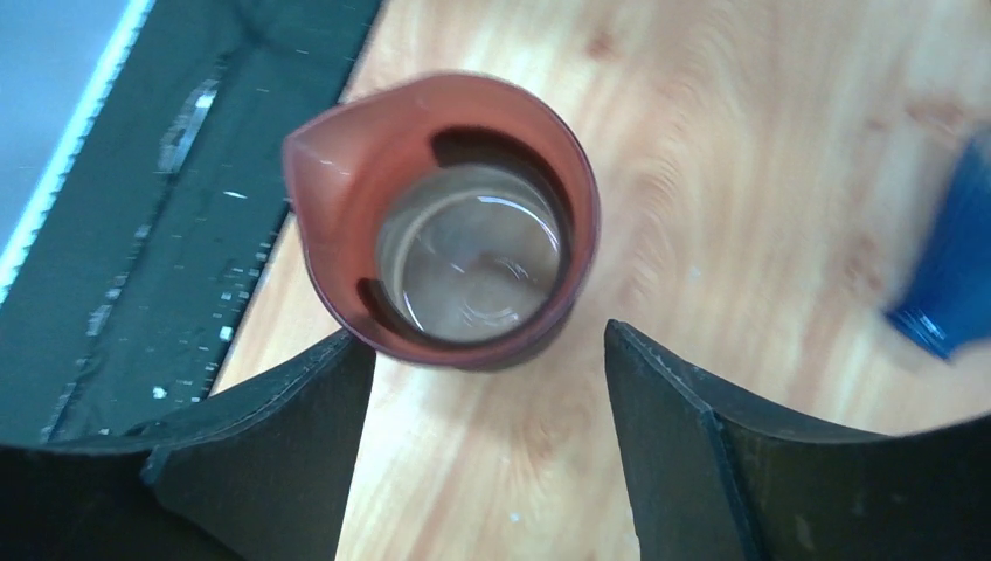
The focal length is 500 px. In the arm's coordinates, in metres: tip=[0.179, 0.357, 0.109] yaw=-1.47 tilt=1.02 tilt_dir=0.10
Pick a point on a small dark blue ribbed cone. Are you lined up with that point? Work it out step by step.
Small dark blue ribbed cone: pixel (941, 316)
Where the gripper would land if it went straight down: (480, 342)
Gap right in the image ≈ 0.193 m
Gap up in the image ≈ 0.010 m
Image right, in the arm's axes = (cos(yaw), sin(yaw)) = (cos(-1.47), sin(-1.47)) = (0.101, -0.995)
Image up, in the arm's axes = (-sin(yaw), cos(yaw)) = (0.995, 0.101)
Move = gap right × image right + gap up × image up = 0.193 × (0.101, -0.995) + 0.010 × (0.995, 0.101) = (0.029, -0.191) m
Goal = tip + move = (0.179, 0.357) + (0.029, -0.191) = (0.208, 0.166) m
Distance to move = √(0.029² + (-0.191)²) = 0.193 m
Lined up (within 0.02 m)? 0.193 ≥ 0.02, so no
